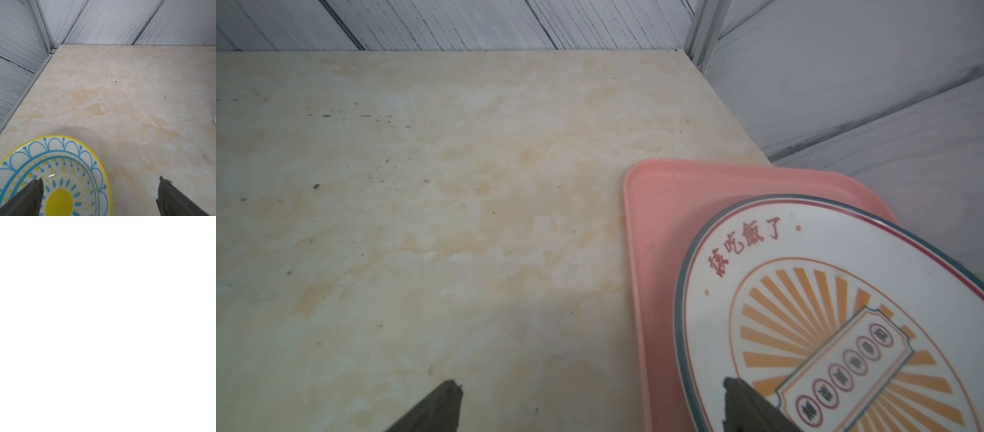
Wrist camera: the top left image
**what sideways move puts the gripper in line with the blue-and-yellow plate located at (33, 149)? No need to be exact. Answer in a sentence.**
It's 7 centimeters left.

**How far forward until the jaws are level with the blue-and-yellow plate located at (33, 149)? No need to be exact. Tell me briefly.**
Looks like 4 centimeters.

